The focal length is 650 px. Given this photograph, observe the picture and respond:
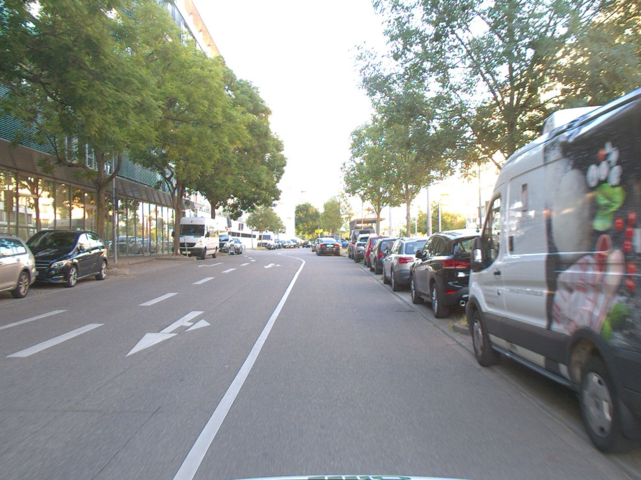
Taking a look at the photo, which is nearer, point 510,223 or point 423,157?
point 510,223

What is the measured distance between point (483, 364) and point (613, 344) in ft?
12.1

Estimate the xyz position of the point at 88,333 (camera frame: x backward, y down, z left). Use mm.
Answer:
(-10376, 1419, 3710)

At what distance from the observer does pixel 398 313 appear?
13245 mm

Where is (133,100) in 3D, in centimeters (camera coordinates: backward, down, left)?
(-1335, -275, 386)

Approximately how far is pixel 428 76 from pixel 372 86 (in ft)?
6.06

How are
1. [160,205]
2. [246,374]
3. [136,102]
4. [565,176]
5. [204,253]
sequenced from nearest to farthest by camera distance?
[565,176] < [246,374] < [136,102] < [204,253] < [160,205]

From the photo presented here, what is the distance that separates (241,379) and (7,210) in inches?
1012

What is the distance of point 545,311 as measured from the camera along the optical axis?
575 centimetres

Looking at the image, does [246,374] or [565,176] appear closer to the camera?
[565,176]

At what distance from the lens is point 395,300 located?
16.0m

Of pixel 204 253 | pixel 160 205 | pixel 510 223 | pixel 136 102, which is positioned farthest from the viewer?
pixel 160 205

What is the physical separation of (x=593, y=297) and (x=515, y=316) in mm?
1878

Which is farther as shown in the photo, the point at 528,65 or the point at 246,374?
the point at 528,65

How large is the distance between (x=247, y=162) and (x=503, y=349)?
31487 mm

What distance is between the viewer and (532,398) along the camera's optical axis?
640 centimetres

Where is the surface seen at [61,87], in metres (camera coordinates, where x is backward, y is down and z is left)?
(-14.84, -3.34, 5.94)

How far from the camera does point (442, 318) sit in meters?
12.2

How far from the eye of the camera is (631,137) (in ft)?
13.8

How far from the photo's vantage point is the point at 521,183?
20.8 ft

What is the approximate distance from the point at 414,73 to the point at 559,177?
5.08 metres

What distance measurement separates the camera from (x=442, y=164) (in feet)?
40.0

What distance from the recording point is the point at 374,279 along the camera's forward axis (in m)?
23.4
